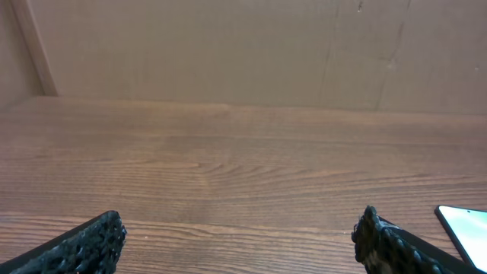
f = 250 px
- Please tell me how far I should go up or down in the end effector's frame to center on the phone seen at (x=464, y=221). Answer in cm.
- Down 15.6 centimetres.
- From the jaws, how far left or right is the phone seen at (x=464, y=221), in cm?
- Right 27.5 centimetres.
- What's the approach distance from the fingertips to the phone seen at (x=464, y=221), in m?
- ~0.158 metres.
